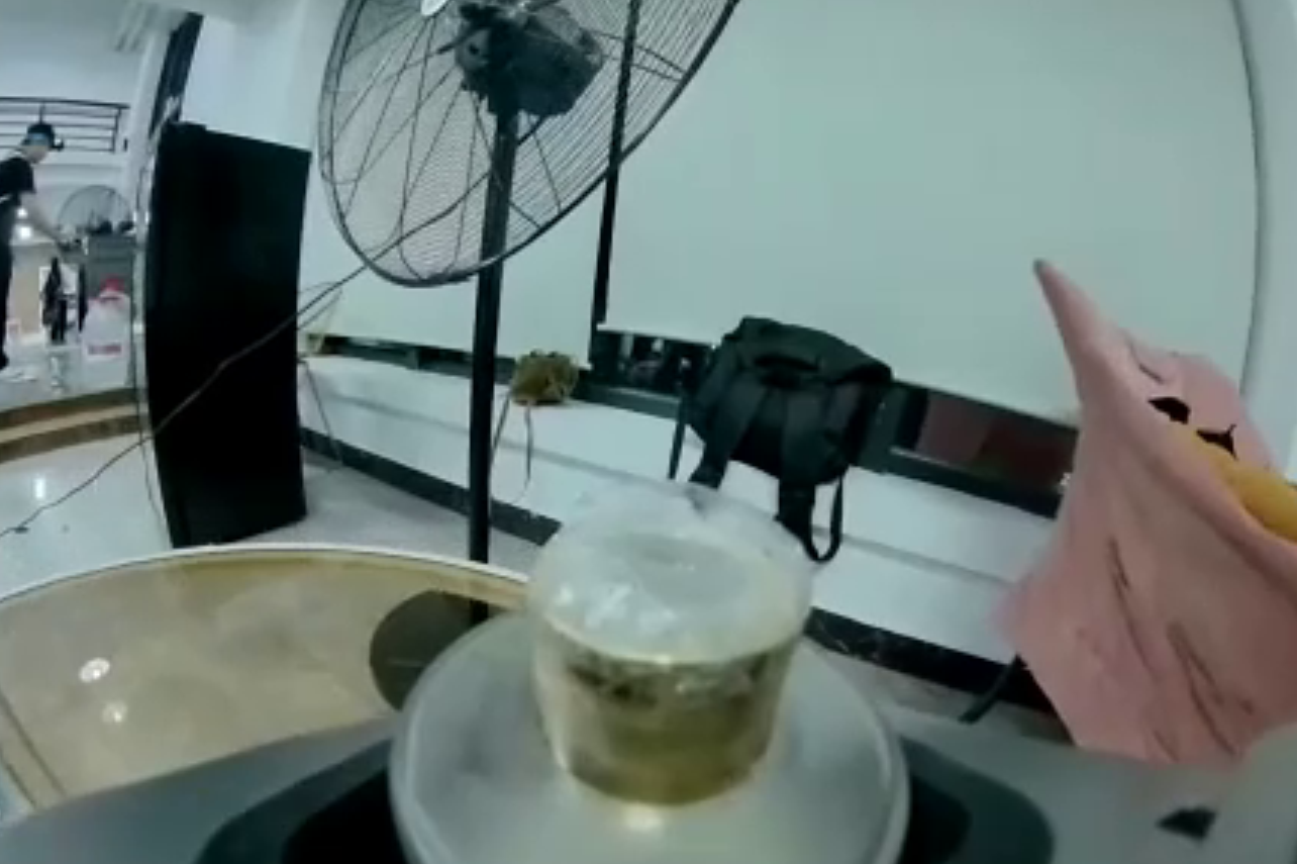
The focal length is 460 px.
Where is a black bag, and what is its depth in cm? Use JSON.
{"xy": [786, 413], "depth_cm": 94.8}
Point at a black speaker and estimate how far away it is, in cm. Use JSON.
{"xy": [225, 319], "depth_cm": 92.2}
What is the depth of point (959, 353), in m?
0.96
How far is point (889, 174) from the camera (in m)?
0.93
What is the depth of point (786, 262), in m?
1.10
